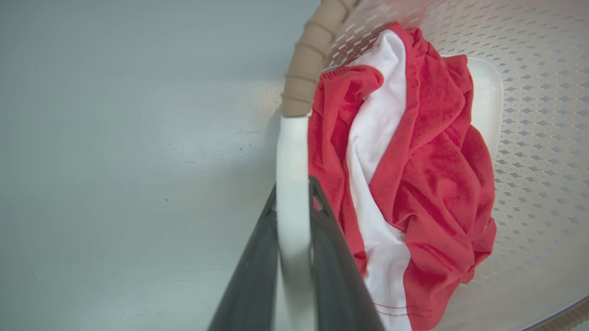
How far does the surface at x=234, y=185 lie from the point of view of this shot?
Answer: 21.4 cm
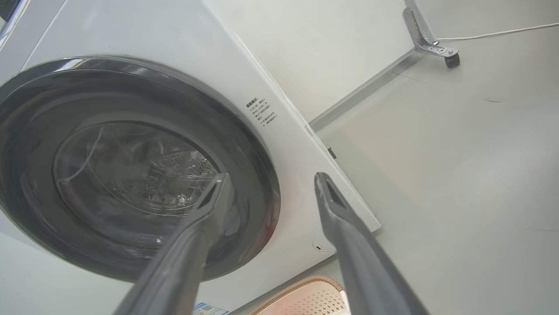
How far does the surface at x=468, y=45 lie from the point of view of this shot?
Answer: 80.5 cm
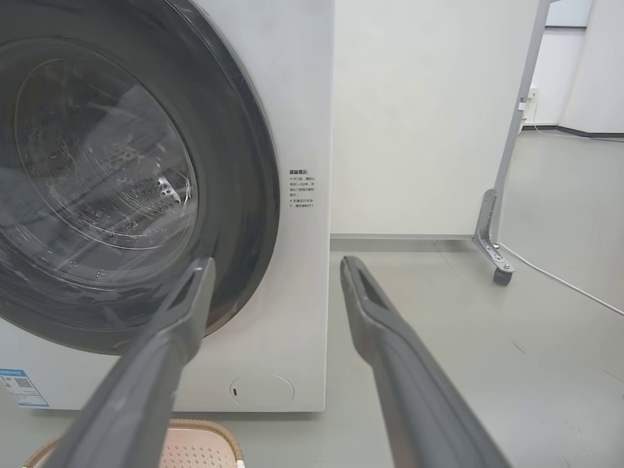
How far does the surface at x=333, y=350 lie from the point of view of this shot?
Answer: 74.9 cm
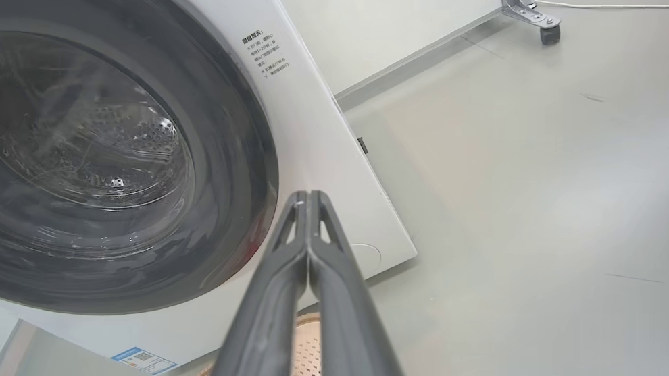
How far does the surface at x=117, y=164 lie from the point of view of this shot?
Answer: 43.7 cm
